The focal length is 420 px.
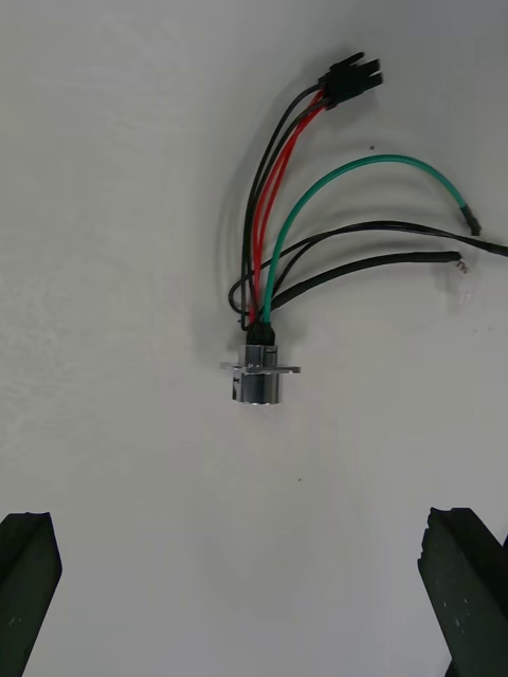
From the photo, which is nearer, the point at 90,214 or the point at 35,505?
the point at 90,214

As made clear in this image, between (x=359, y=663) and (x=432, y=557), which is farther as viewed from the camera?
(x=359, y=663)

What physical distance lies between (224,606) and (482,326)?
25.2 cm

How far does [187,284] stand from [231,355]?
0.045 meters

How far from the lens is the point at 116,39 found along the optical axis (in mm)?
166

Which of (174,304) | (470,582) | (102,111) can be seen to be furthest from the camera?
(174,304)

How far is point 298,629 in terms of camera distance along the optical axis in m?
0.306

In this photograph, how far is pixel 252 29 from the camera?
0.170 metres

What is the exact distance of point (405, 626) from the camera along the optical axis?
12.54 inches

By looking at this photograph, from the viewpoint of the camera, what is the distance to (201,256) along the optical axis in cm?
20.1

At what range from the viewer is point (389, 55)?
0.586 feet

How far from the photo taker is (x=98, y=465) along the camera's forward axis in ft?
0.778

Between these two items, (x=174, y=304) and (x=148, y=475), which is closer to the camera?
(x=174, y=304)

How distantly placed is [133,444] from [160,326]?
73 millimetres

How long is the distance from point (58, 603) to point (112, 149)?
0.281m

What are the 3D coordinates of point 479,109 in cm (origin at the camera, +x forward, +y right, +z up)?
(19.0, 10.6, 10.6)

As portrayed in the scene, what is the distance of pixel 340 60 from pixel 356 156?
39mm

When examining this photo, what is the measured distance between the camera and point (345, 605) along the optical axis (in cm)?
30.2

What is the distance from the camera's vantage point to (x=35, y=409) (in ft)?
0.723

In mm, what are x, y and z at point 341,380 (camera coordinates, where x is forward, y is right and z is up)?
(234, 51, -24)

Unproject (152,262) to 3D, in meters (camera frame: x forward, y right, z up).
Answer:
(0.200, -0.047, 0.036)

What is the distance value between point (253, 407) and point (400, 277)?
0.348ft

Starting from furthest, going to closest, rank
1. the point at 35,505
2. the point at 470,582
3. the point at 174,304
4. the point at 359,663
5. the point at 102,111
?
the point at 359,663, the point at 35,505, the point at 174,304, the point at 102,111, the point at 470,582
